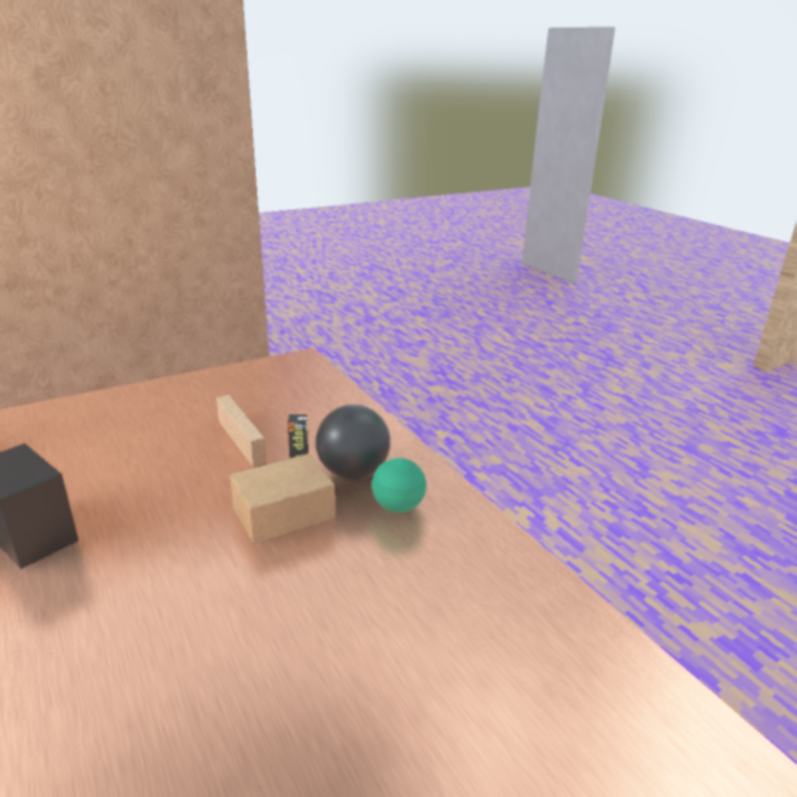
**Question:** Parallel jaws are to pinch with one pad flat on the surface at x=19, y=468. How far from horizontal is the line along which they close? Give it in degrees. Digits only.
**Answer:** 90

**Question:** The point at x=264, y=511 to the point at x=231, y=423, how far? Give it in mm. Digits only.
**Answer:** 158

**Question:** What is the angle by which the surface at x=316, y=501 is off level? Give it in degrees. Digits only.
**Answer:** 90

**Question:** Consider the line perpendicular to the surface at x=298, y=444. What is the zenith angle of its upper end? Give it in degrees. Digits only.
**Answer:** 90

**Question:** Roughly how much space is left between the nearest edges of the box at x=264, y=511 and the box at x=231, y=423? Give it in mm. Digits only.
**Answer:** 51

